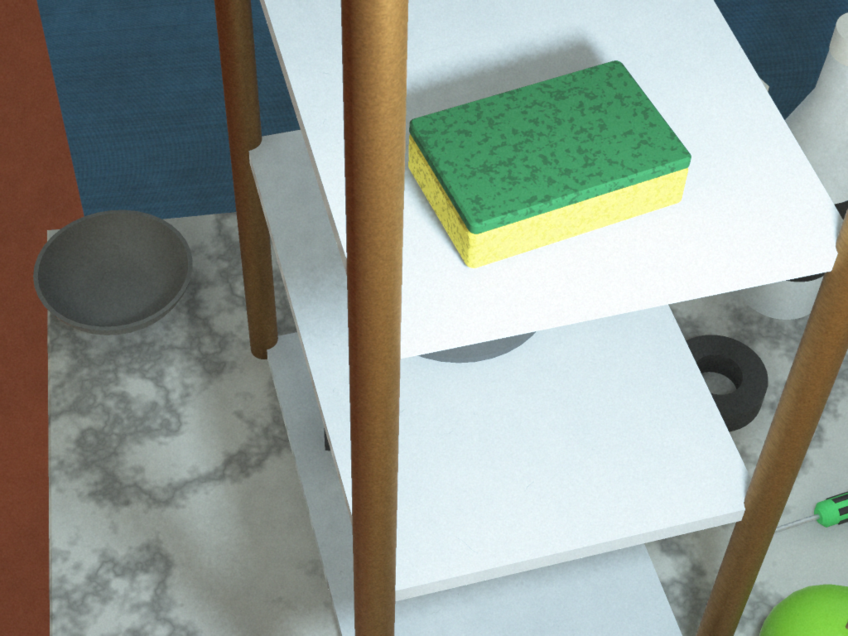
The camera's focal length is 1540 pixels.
camera-to-spot at pixel (304, 405) distance - 97.8 centimetres
the spot at pixel (132, 66) z distance from camera - 133.0 centimetres
camera depth of the bowl seen at (113, 272) - 105.0 centimetres
the sponge seen at (546, 162) distance from viewpoint - 56.9 centimetres
the spot at pixel (313, 422) camera range - 97.0 centimetres
range to the spot at pixel (764, 377) - 99.0 centimetres
